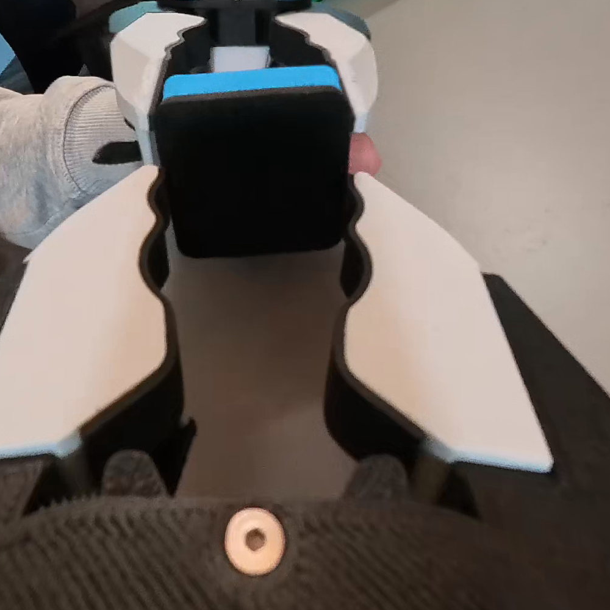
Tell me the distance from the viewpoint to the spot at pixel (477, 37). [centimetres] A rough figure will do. The camera is separated from the spot at pixel (477, 37) by 31 cm.
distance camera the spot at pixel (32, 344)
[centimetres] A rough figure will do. From where the picture was taken, the spot at pixel (32, 344) is about 8 cm away.
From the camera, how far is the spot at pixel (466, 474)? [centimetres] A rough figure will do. From the lens, the spot at pixel (466, 474) is about 7 cm away.
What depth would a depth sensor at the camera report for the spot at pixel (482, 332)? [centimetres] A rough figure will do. In camera coordinates, the spot at pixel (482, 332) has a depth of 9 cm.
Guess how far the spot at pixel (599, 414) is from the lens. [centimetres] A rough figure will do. The depth at the spot at pixel (599, 414) is 8 cm.
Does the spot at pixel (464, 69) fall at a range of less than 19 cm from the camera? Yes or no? no
